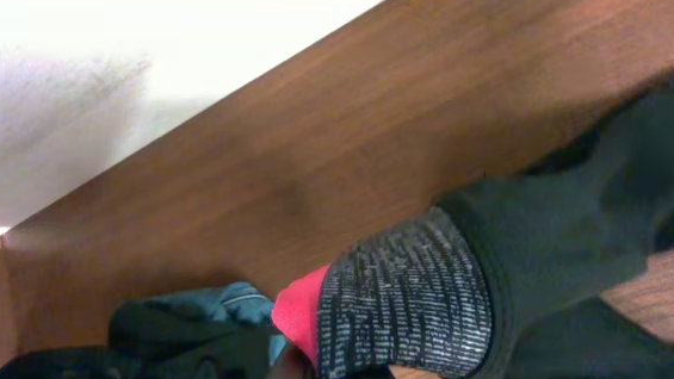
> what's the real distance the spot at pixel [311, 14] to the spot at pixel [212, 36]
11.3 cm
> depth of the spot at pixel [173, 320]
39.2 cm
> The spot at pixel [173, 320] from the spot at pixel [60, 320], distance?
31.9 cm
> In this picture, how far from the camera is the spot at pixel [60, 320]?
57.5 cm
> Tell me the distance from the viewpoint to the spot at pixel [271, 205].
47.9 cm
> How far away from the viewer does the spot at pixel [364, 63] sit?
46.3 cm
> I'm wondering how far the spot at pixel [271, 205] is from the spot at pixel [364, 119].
15.4 cm
